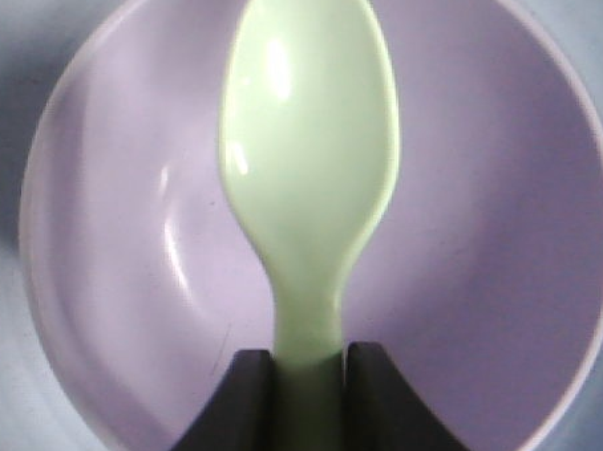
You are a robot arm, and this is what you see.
How far away does the point at (239, 324) sit from the point where this was shot?
roughly 191 mm

From this vantage point, how far off is the point at (81, 98)?
roughly 149 mm

Can you tell how far the point at (590, 227) is from the camera?
roughly 155 mm

Please identify which of the point at (141, 200) and the point at (249, 387) is nearest the camera.
the point at (249, 387)

Between the point at (239, 324) and the point at (141, 200), what's the distance?
roughly 46 mm

Estimate how far from the lens the point at (124, 269) is.
roughly 169 mm

